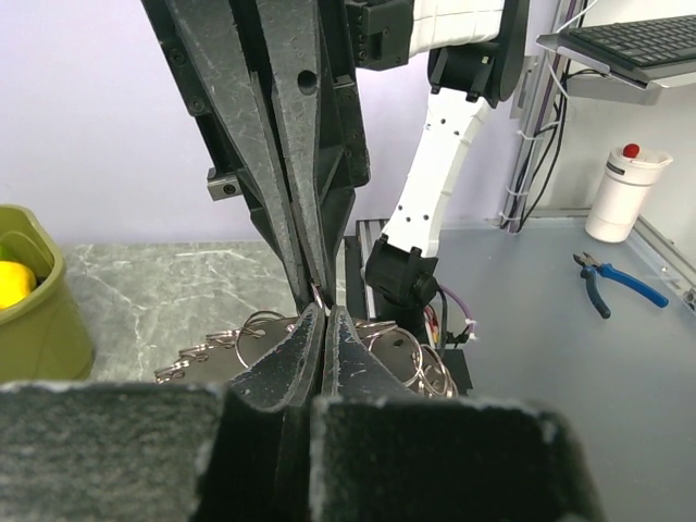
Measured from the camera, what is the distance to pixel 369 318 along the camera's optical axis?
2.123 ft

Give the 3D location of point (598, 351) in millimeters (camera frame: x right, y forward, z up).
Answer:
(351, 587, -123)

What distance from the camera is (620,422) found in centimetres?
50.2

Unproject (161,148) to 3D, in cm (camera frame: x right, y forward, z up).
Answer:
(-32.8, 74.9, 20.4)

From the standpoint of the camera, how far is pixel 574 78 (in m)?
0.659

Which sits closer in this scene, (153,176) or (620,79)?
(620,79)

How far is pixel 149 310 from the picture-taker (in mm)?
664

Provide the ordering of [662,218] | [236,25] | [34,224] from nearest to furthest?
[236,25]
[34,224]
[662,218]

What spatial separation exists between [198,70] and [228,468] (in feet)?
0.460

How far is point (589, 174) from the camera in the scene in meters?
0.888

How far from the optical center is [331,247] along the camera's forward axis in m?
0.171

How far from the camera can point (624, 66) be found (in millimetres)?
481

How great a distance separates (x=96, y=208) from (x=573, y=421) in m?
0.868

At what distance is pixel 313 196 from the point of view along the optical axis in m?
0.149

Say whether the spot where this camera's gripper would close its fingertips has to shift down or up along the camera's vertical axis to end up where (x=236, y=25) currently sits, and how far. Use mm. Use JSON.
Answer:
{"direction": "up", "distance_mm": 98}

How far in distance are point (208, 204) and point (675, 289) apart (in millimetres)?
833

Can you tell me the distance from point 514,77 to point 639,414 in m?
0.426

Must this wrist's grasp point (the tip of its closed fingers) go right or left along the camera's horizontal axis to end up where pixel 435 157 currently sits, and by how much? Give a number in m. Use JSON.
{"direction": "right", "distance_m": 0.108}

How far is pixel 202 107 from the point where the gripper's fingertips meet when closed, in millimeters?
99

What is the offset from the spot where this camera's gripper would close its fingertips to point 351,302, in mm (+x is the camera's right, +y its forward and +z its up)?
(14, 529, -45)

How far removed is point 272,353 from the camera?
0.325ft

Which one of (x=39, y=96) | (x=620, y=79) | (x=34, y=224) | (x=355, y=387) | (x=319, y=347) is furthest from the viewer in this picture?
(x=39, y=96)

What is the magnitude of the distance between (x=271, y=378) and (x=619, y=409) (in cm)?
57.8

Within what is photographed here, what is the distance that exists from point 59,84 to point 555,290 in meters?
0.869

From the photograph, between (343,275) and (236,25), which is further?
(343,275)

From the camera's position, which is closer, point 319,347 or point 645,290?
point 319,347

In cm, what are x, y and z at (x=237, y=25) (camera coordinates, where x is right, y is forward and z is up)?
(-3.7, 14.3, 8.1)
